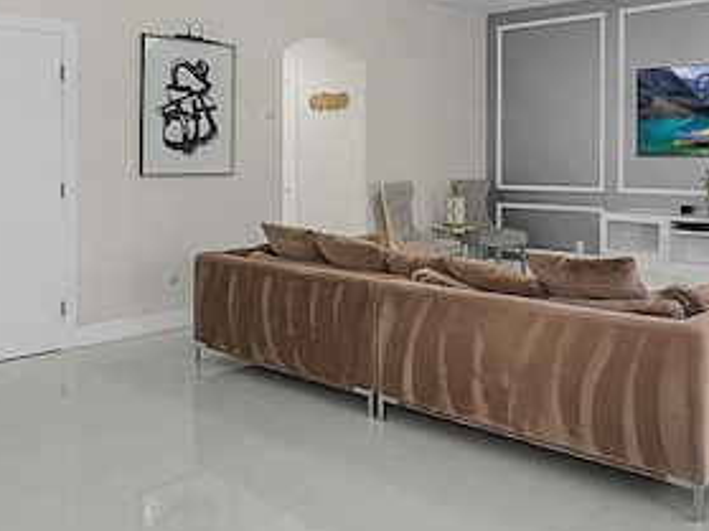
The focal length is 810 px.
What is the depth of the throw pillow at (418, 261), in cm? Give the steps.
Edges: (385, 261), (443, 268)
Real span ≈ 28.0 cm
Apparent span = √((443 - 385)² + (268 - 261)²) = 58 px
Depth = focal length × real span / apparent span = 810 × 28.0 / 58 = 391.0 cm
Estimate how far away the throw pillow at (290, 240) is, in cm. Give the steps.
Edges: (261, 225), (321, 259)
Real span ≈ 38.0 cm
Apparent span = √((321 - 261)² + (259 - 225)²) = 69 px
Depth = focal length × real span / apparent span = 810 × 38.0 / 69 = 446.1 cm
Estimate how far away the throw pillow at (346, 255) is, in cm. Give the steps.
Edges: (317, 247), (384, 257)
Real span ≈ 34.4 cm
Apparent span = √((384 - 317)² + (257 - 247)²) = 68 px
Depth = focal length × real span / apparent span = 810 × 34.4 / 68 = 409.8 cm
